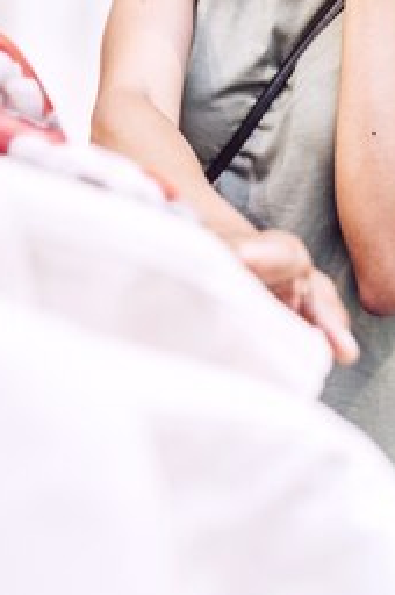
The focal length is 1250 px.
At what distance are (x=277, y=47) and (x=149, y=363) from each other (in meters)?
0.53

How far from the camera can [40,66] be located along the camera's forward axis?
12.6 ft

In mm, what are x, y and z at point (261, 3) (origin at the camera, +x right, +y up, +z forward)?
(48, 220, 925)

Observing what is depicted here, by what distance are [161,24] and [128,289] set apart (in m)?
0.49

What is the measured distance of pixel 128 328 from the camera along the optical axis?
0.48m

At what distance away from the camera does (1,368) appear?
41 cm

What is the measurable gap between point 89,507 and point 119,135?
0.48 meters

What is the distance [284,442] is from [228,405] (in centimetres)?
3

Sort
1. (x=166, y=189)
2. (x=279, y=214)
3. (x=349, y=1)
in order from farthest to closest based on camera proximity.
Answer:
1. (x=279, y=214)
2. (x=349, y=1)
3. (x=166, y=189)

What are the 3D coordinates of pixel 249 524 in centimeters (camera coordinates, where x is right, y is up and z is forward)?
(2, -8, 46)

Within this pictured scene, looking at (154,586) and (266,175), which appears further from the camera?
(266,175)

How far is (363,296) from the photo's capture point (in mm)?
869

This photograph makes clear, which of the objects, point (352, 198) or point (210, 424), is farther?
point (352, 198)

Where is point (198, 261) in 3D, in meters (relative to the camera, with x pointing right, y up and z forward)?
(0.00, 0.01, 0.48)

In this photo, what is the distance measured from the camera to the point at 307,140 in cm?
90

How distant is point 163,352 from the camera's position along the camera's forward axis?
487mm

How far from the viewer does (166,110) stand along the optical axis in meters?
0.89

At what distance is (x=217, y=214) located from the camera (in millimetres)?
719

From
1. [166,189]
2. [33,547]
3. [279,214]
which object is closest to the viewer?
[33,547]

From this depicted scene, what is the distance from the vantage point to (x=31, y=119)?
0.58 meters

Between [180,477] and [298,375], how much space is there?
0.08 metres

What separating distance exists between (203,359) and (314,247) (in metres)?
0.45

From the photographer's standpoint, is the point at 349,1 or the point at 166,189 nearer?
the point at 166,189
